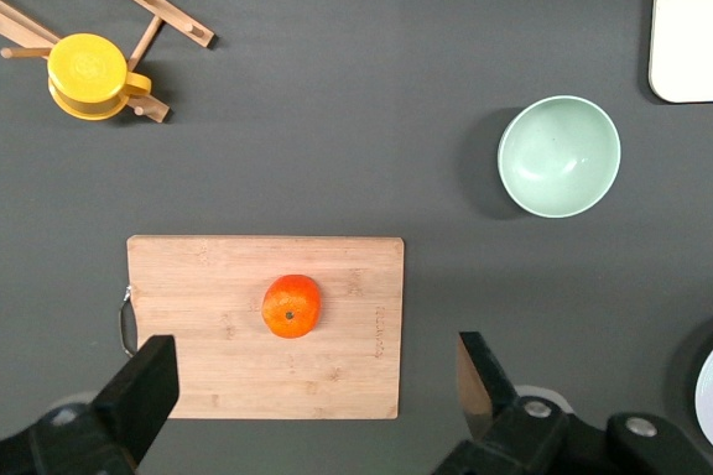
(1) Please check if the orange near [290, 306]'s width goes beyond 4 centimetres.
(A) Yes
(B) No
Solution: A
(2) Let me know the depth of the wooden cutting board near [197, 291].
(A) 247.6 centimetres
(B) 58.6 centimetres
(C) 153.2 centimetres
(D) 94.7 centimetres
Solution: B
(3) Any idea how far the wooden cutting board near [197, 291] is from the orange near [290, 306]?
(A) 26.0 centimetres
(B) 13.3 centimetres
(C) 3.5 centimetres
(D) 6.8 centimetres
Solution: B
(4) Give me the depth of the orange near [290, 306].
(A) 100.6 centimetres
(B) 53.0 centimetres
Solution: B
